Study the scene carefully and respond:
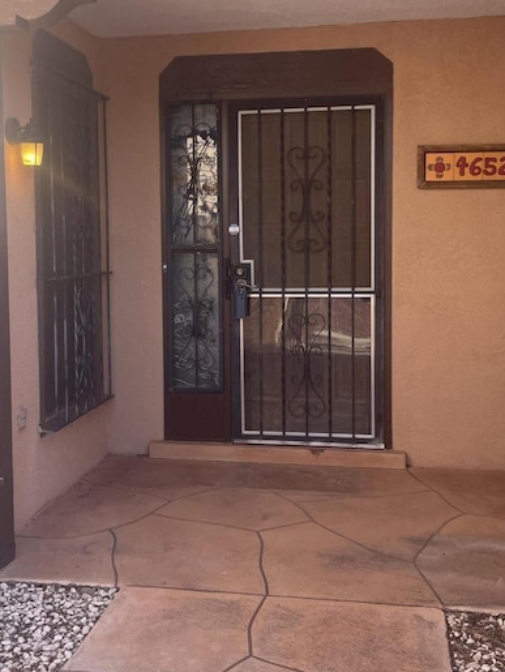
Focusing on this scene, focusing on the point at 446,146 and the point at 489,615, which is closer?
the point at 489,615

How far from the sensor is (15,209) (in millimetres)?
3464

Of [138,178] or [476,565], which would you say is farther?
[138,178]

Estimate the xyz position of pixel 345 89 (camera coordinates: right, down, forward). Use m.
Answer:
(0.58, -1.55, 4.40)

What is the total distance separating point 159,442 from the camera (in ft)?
15.9

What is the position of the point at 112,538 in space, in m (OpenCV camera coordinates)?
(-0.68, 0.98, 3.57)

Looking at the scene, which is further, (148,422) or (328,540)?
(148,422)

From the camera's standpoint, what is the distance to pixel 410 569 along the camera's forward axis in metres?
3.26

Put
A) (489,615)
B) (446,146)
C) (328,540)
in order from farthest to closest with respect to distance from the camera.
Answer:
(446,146)
(328,540)
(489,615)

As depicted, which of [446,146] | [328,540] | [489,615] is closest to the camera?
[489,615]

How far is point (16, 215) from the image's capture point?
3.48 metres

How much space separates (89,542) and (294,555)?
3.24 ft

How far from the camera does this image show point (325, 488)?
426 centimetres

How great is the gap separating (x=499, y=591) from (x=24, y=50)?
334 centimetres

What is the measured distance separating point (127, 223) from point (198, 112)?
2.88ft

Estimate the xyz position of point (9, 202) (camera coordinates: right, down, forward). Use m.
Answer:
(-1.18, -0.65, 3.42)

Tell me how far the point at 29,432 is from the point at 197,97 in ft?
7.70

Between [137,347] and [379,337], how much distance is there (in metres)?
1.60

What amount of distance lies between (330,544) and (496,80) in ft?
9.48

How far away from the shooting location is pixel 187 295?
15.8ft

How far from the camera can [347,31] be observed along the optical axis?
14.3 feet

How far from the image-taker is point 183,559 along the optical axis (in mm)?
3342

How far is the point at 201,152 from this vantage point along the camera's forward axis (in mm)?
4663
